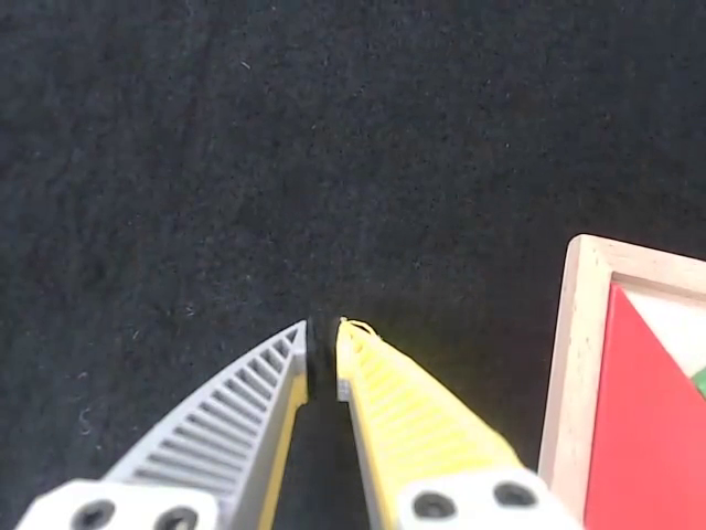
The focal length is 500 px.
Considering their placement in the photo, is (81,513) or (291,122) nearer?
(81,513)

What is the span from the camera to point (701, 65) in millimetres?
172

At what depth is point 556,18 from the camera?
175 millimetres

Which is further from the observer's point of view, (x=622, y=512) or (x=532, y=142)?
(x=532, y=142)

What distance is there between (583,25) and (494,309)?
0.347 ft

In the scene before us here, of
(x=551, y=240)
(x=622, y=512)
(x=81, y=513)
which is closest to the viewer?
(x=81, y=513)

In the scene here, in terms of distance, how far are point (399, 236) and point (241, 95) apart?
7.0 centimetres

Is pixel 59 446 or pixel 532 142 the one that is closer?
pixel 59 446

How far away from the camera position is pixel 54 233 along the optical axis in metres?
0.15

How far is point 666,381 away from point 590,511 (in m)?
0.04

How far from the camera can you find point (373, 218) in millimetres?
157

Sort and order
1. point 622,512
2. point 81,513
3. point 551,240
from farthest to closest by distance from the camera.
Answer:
point 551,240 → point 622,512 → point 81,513

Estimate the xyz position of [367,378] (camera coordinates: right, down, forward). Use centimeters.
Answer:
(0.6, 2.6, 11.1)

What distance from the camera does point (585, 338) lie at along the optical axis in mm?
144

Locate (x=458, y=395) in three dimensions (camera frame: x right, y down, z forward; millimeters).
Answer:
(34, 40, 146)

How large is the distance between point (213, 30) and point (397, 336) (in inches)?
4.64

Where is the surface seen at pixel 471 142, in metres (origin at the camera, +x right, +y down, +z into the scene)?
(0.042, -0.038, 0.164)

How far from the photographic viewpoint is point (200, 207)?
6.12 inches

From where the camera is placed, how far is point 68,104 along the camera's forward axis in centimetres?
16.1

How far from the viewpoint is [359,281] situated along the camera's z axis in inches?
5.98

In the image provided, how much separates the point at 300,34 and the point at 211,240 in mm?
77

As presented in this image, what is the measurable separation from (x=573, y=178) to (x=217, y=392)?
0.420 feet

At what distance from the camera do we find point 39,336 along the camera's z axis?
0.14 meters
